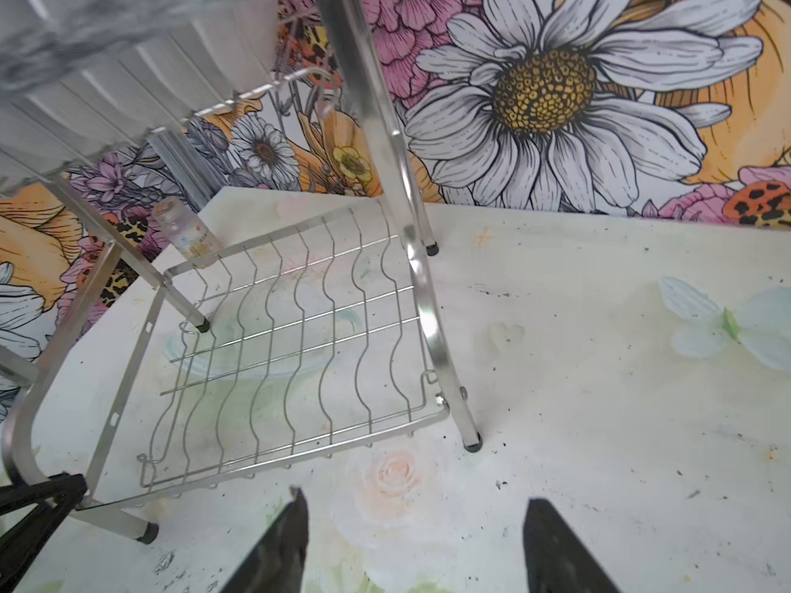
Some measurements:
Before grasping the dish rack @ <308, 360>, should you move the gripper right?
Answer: Nope
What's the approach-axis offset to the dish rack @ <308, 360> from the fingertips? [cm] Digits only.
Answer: 30.5
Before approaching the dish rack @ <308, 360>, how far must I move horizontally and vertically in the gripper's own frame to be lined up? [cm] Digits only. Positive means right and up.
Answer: -12.3, -18.3
